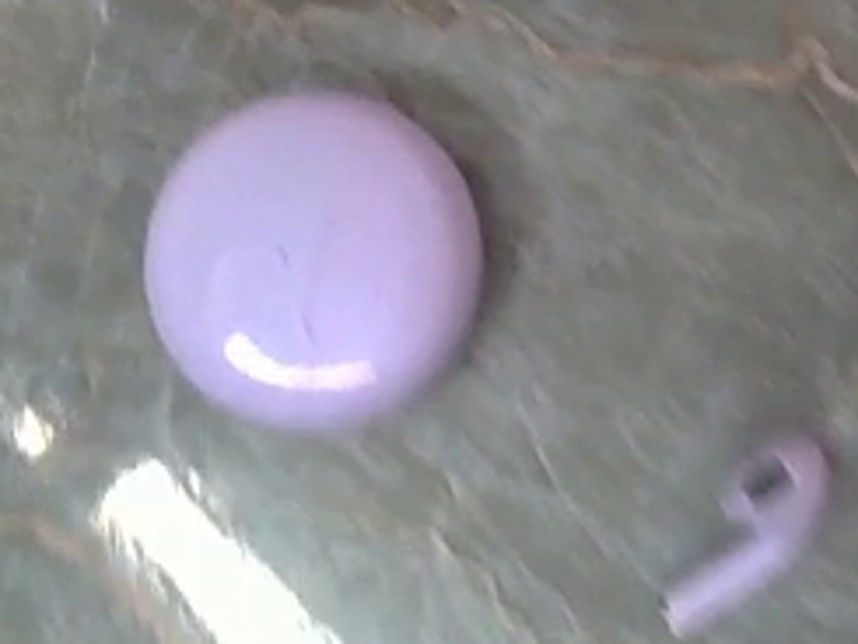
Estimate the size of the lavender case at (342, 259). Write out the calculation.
True span ~ 4.9 cm
Endpoints: (145, 259), (485, 259)
Span in pixels = 485 - 145 = 340 px
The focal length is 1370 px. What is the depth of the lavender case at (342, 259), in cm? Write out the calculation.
Distance from the camera = focal length * true span / span in pixels = 1370 * 4.9 / 340 = 19.7 cm
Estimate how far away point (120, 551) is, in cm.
21.1
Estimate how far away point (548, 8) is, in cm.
21.1
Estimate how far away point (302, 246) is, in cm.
19.3
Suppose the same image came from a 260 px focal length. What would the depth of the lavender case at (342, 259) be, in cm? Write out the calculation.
Distance from the camera = focal length * true span / span in pixels = 260 * 4.9 / 340 = 3.7 cm
